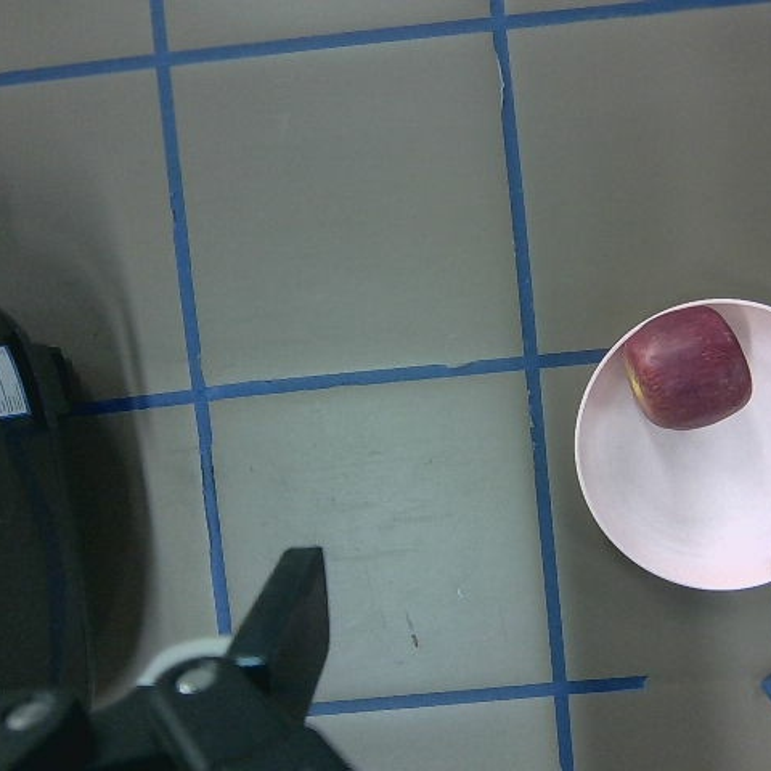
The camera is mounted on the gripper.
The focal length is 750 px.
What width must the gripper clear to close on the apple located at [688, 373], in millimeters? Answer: 70
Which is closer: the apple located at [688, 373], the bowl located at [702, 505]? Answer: apple
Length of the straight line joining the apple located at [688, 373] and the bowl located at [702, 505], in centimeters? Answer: 12.3
